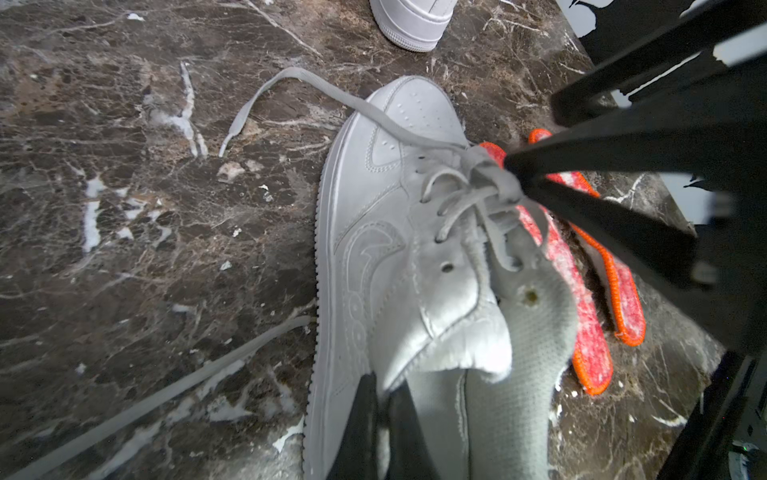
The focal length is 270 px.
If a cord tied at the lens exactly reached the shoe at (411, 22), would it be too short for the white shoelace at (501, 187)? No
After turning the picture upside down, would the white shoelace at (501, 187) end up nearer the bottom edge than the shoe at (411, 22)? No
Which side of centre, left or right, is the only one the white shoelace at (501, 187) is present in? Right
With y growing downward, would a filter keeping objects whose y is smaller than the y of the shoe at (411, 22) keep the white shoelace at (501, 187)? No
